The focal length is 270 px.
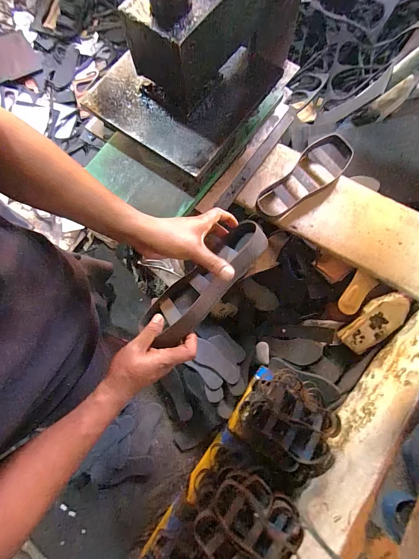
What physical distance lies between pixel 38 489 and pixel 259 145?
27.43 inches

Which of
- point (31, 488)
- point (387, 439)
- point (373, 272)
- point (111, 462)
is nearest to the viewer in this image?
point (31, 488)

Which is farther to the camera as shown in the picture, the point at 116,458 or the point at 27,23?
the point at 27,23

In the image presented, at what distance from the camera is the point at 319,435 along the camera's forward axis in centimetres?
76.9

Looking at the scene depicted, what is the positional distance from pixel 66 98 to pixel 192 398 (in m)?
1.66

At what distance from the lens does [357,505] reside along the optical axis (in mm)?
620

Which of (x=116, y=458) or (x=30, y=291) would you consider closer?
(x=30, y=291)

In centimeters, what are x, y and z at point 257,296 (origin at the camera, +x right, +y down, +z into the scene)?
(19.5, 6.8, 109.0)

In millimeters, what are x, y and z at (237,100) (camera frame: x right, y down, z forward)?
(57, -365, 548)

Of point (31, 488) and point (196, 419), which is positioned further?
point (196, 419)

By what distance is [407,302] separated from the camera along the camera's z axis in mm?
846

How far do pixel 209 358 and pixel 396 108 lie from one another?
1114 millimetres

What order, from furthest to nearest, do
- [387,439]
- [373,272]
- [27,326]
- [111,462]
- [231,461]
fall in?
1. [111,462]
2. [231,461]
3. [387,439]
4. [373,272]
5. [27,326]

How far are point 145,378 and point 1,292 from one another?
208 millimetres

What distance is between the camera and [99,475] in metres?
1.09

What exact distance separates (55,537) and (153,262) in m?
1.17

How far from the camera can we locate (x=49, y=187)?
31.4cm

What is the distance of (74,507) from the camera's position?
1.13 m

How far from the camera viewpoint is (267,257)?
3.300 ft

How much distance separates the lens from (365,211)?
595 mm

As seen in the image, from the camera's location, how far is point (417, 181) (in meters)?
0.87

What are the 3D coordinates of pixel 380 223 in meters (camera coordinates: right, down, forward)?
(0.372, -0.122, 0.584)

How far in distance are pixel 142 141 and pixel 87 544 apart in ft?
4.95
